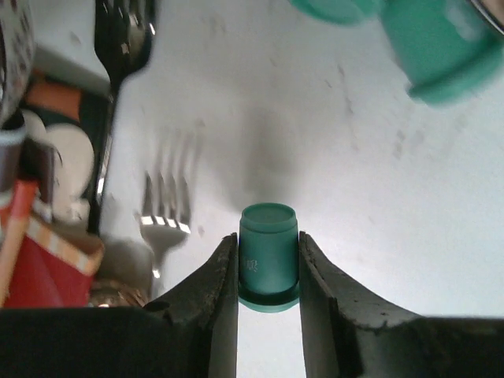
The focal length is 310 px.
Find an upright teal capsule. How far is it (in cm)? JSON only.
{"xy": [268, 261], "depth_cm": 12.3}
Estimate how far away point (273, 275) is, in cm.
12.4
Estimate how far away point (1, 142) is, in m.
0.11
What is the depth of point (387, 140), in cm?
15.1
